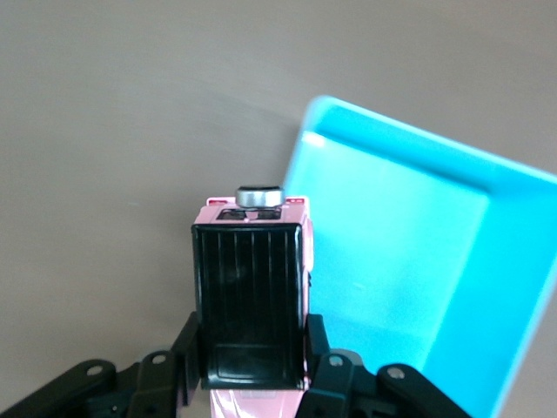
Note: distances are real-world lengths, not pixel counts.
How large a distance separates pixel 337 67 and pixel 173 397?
33.3 centimetres

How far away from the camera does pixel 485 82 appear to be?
1.185ft

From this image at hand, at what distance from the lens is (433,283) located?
15.10 inches

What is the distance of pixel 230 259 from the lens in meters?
0.13

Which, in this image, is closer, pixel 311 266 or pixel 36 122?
pixel 311 266

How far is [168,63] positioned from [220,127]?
0.08 m

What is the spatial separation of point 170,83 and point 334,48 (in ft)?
0.56

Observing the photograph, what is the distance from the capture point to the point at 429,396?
96 mm

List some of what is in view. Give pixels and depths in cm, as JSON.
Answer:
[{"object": "toy", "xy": [252, 295], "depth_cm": 12.8}, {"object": "bin", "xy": [522, 287], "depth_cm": 29.9}]

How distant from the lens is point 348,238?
36.8 centimetres

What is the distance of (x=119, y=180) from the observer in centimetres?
34.2

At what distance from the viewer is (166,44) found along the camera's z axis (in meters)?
0.33

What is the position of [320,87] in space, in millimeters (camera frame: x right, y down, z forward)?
(41, -127, 347)

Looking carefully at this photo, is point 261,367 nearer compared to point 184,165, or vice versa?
point 261,367

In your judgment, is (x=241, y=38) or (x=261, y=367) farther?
(x=241, y=38)

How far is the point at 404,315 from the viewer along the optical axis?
386 millimetres

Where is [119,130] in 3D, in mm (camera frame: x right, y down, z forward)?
(-161, -80, 336)

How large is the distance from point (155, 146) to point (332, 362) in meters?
0.29
